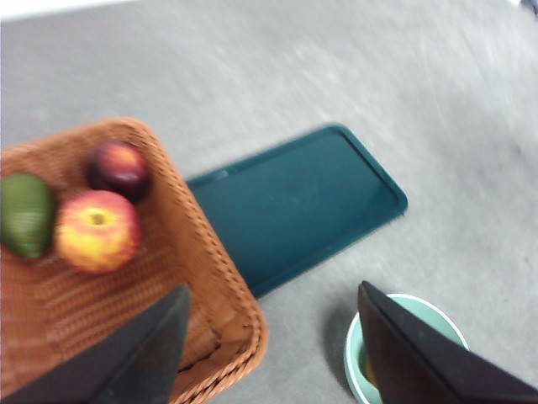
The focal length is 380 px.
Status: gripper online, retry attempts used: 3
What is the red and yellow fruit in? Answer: The red and yellow fruit is in the brown basket.
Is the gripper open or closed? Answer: The gripper is open, with its two fingers spread apart.
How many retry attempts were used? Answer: 3 attempts
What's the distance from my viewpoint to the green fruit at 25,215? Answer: ~34.3 centimeters
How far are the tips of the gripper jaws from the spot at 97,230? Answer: ~25.8 centimeters
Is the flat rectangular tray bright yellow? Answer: No, the flat rectangular tray is dark teal.
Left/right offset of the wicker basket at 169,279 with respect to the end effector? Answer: left: 10.8 centimeters
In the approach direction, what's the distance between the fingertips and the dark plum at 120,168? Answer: ~25.6 centimeters
